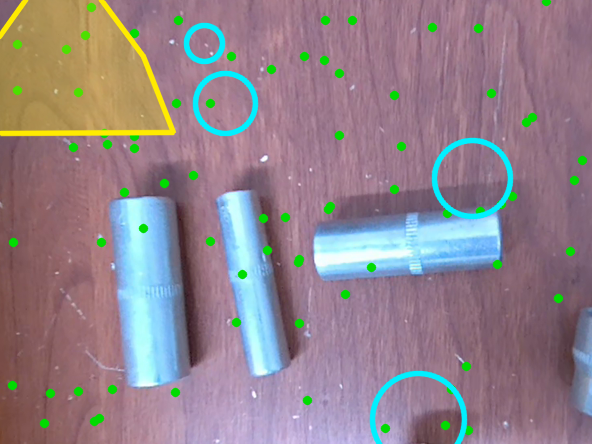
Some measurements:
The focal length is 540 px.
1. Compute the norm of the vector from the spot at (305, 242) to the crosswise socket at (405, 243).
1.3in.
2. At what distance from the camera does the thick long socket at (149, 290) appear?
6.2in.
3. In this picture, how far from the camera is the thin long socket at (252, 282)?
5.9in.
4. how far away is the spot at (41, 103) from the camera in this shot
7.4in.
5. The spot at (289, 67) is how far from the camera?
6.3in.
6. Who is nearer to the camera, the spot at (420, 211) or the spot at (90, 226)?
The spot at (420, 211).
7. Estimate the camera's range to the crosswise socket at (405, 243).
5.2in.
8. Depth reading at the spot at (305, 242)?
6.1in.
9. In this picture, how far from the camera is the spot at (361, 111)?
6.0in.
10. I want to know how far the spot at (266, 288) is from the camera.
6.0in.
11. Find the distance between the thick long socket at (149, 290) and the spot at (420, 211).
3.0in.
